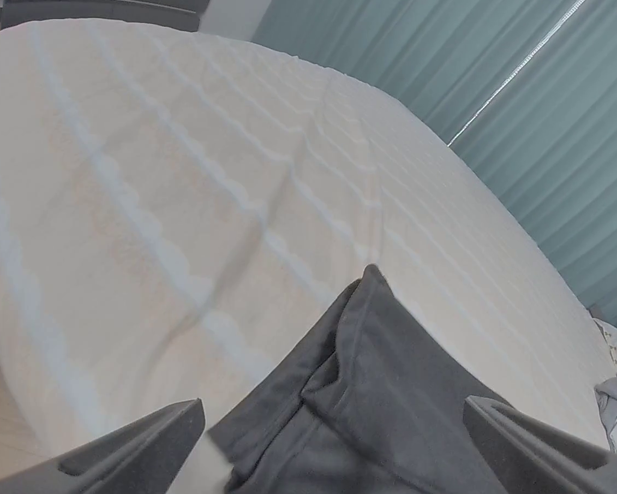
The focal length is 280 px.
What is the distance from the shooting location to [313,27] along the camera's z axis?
5.337 feet

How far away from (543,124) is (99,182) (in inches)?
69.14

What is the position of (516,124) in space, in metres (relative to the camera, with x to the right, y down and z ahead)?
(1.078, -0.668, 1.202)

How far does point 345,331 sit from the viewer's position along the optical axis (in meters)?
0.178

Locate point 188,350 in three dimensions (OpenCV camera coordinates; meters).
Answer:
(-0.060, 0.050, 0.128)

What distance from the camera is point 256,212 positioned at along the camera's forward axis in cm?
21.5

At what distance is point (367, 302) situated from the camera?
205 millimetres

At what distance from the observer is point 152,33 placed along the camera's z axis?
0.338m

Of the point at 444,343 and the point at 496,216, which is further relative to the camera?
the point at 496,216

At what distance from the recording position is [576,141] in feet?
3.418

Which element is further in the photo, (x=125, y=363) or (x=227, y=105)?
(x=227, y=105)

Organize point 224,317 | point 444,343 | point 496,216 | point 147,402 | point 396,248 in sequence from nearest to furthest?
point 147,402 → point 224,317 → point 444,343 → point 396,248 → point 496,216

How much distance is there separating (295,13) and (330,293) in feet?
7.198

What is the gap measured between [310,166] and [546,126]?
1.559m

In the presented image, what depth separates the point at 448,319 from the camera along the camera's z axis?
0.268m

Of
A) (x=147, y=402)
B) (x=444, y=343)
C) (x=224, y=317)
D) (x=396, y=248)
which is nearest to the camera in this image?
(x=147, y=402)

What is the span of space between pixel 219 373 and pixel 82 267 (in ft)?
0.289

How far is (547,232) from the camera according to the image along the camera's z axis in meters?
1.262

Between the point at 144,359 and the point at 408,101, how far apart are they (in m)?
1.764

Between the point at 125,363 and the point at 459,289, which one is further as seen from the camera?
the point at 459,289

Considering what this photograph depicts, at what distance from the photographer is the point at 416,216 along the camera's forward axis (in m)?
0.386

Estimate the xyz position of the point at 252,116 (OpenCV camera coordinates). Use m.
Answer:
(-0.068, -0.156, 0.322)

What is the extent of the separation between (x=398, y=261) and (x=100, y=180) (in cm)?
26.7
